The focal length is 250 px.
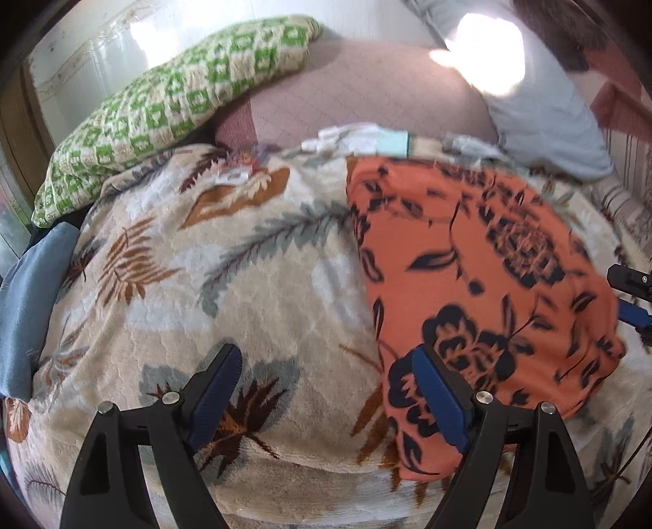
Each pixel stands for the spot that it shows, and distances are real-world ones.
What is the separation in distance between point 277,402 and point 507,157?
471 mm

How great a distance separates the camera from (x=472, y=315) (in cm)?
12.7

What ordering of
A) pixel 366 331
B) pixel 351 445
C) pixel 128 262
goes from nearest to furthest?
pixel 351 445 → pixel 366 331 → pixel 128 262

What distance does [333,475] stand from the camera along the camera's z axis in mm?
121

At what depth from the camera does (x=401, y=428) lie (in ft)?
0.39

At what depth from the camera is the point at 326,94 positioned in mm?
331

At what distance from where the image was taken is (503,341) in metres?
0.12

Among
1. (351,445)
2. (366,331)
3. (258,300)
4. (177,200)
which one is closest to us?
(351,445)

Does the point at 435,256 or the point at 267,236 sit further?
the point at 267,236

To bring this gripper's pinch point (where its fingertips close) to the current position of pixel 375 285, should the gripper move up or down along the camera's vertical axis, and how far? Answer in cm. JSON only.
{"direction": "up", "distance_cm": 3.0}

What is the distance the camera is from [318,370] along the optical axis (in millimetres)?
170

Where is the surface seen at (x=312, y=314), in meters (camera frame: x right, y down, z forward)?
(-0.010, 0.028, 0.197)

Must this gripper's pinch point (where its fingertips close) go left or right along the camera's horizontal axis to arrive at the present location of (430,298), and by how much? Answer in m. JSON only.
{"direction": "right", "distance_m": 0.062}

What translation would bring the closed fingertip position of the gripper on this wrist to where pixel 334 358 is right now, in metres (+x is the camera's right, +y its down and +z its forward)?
(0.007, 0.023, 0.044)

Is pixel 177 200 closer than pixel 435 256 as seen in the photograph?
No

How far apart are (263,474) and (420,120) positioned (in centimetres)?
50.7

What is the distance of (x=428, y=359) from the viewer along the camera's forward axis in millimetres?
97

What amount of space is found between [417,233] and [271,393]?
0.495 feet

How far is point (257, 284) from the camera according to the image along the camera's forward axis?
0.22 meters

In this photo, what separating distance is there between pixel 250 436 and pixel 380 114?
1.514 feet

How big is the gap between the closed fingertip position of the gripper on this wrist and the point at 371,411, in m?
0.07

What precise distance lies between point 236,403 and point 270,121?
0.42 meters

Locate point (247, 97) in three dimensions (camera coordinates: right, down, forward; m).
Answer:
(-0.134, -0.312, 0.330)

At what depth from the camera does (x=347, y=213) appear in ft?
0.87

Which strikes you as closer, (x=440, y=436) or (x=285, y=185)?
(x=440, y=436)

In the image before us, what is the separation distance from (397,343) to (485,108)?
18.34 inches

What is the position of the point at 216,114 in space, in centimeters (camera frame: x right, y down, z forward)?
(-19.8, -30.0, 35.1)
